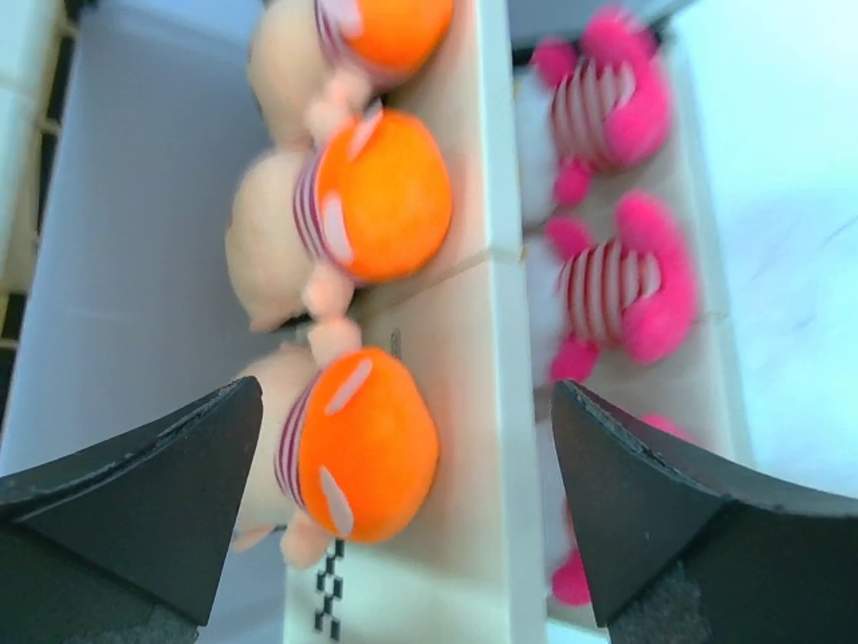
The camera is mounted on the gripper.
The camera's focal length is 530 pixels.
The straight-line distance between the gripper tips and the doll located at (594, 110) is 34.5 centimeters.
